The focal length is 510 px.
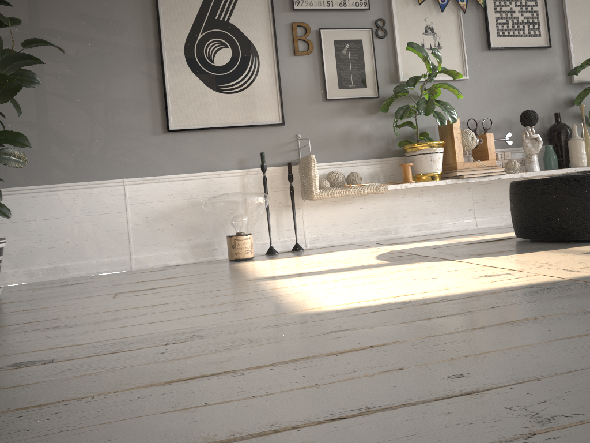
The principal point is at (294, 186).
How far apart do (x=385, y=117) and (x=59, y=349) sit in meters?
2.93

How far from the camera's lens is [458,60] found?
3972 mm

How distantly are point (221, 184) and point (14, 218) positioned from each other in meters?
1.31

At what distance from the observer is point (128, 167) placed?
133 inches

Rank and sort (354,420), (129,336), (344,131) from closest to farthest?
(354,420) < (129,336) < (344,131)

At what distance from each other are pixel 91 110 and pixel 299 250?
5.42ft

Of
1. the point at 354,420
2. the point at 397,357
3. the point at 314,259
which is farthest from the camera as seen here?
the point at 314,259

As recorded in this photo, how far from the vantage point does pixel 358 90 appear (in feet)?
12.3

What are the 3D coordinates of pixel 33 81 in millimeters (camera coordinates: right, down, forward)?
(-1424, -572, 2778)

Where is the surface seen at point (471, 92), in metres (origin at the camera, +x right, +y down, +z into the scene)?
(1.39, -0.74, 4.01)

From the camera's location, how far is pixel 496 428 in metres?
0.70

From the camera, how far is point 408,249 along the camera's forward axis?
9.67 ft

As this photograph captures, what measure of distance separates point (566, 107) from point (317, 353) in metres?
3.93

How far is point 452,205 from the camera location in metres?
3.92

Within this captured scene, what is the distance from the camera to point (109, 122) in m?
3.35

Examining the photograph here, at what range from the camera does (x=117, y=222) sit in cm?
333

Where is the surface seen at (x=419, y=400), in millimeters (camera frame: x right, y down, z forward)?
(199, 342, 818)

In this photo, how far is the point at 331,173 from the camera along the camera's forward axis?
359 cm

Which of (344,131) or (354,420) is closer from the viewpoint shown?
(354,420)

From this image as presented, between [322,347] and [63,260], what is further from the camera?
[63,260]

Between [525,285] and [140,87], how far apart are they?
2692 millimetres

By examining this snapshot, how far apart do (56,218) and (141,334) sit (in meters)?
2.08
